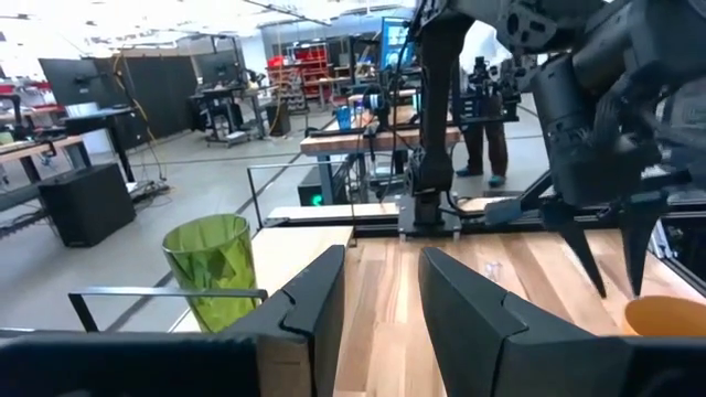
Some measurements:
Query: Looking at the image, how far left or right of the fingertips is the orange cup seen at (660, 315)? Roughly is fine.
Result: Should be 0.27 m to the right.
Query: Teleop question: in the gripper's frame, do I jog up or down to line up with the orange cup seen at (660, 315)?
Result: To aim directly at the orange cup seen at (660, 315), the end effector must shift, in its own frame, down.
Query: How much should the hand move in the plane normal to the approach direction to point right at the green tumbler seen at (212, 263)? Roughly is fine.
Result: Aligning the claw with the green tumbler seen at (212, 263) in the end effector's frame takes 0.15 m to the left and 0.12 m down.
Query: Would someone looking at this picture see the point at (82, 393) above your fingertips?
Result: No.
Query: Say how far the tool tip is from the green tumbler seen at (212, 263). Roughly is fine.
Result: 0.29 m from the fingertips.
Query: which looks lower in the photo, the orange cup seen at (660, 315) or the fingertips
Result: In the photo, the orange cup seen at (660, 315) appears lower than the fingertips.
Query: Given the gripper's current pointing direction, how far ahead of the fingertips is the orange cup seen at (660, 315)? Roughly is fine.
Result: The orange cup seen at (660, 315) is 0.17 m ahead.
